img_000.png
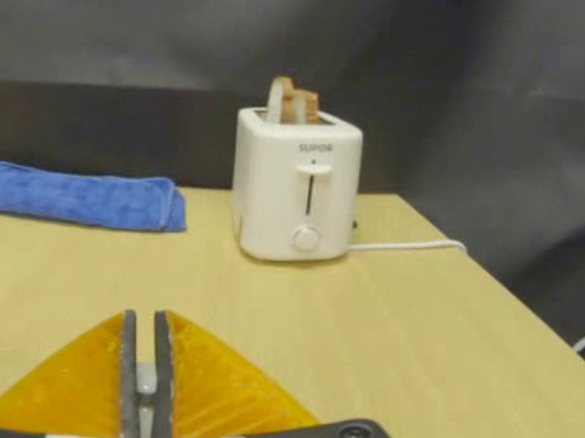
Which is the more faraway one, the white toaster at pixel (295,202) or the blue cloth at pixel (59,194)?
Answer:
the blue cloth
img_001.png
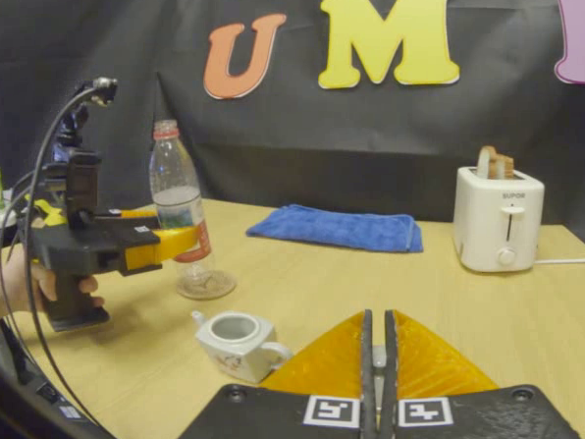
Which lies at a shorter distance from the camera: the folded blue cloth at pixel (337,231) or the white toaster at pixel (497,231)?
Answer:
the white toaster
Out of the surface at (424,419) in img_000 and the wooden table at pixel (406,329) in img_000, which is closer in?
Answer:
the surface at (424,419) in img_000
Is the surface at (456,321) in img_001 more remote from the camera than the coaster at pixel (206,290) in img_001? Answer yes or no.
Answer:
no
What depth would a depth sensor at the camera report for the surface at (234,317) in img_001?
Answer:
roughly 28.8 cm
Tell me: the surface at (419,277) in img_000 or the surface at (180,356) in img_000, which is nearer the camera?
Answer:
the surface at (180,356) in img_000
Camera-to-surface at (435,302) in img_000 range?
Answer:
roughly 43.6 cm
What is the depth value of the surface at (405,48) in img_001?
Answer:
roughly 57.4 cm
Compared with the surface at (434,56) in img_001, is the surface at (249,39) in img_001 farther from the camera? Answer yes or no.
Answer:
yes
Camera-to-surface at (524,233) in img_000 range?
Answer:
roughly 68.5 cm
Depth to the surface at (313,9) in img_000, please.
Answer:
roughly 58.6 cm
